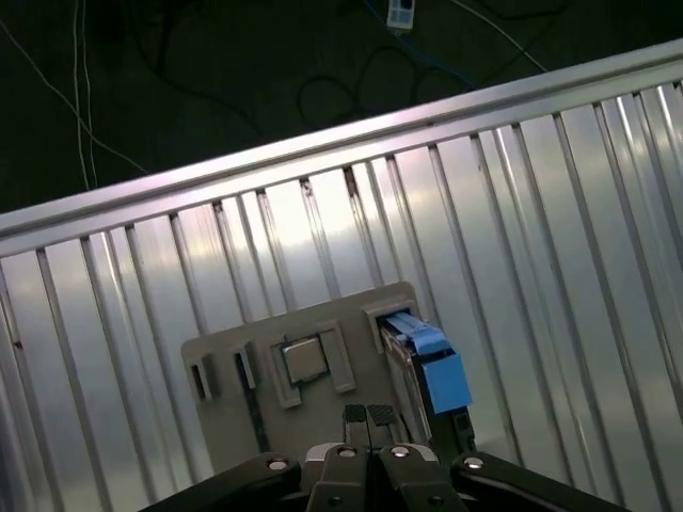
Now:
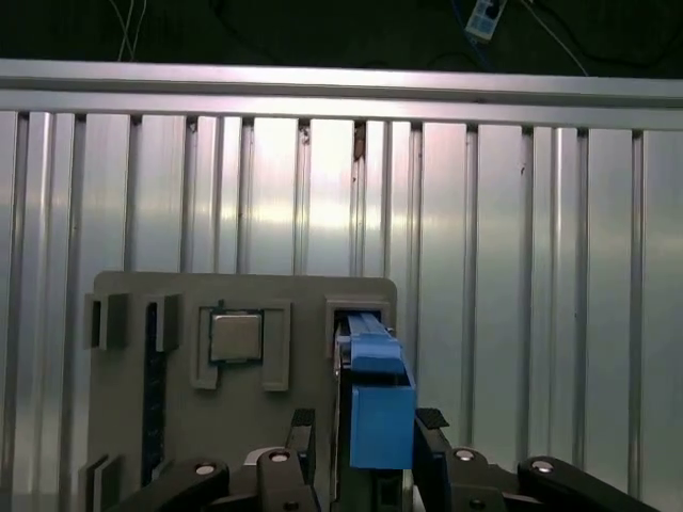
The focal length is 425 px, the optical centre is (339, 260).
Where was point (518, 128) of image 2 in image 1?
[466, 137]
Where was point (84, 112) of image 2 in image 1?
[131, 222]
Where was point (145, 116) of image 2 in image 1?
[180, 212]
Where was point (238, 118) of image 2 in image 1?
[252, 192]
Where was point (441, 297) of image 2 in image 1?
[447, 281]
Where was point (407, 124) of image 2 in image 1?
[382, 158]
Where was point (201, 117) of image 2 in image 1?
[223, 200]
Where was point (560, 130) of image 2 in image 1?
[499, 129]
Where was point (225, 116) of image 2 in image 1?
[242, 194]
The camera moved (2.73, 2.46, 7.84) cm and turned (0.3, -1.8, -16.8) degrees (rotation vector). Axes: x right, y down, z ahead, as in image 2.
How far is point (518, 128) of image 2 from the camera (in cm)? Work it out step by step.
In image 1: (466, 137)
Lens distortion: small
Corrected for the turn = (466, 137) rotated by (-0.3, 1.8, 16.8) degrees = (511, 182)
Parallax in y = 182 - 128 = 54 px
Pixels from centre = 182 - 260 = -78 px
Depth = (focal length * move down - pixels from centre * move ahead) / parallax = (425 * 2.46 - (-78) * 7.84) / 54 = (1045.5 - (-611.52)) / 54 = 1657.02 / 54 = 30.7 cm
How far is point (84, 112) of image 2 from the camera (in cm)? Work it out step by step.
In image 1: (131, 222)
Lens distortion: small
Corrected for the turn = (131, 222) rotated by (-0.3, 1.8, 16.8) degrees = (166, 169)
Parallax in x = 166 - 84 = 82 px
Pixels from centre = 166 - 339 = -173 px
Depth = (focal length * move right - pixels from centre * move ahead) / parallax = (425 * 2.73 - (-173) * 7.84) / 82 = (1160.25 - (-1356.32)) / 82 = 2516.57 / 82 = 30.7 cm
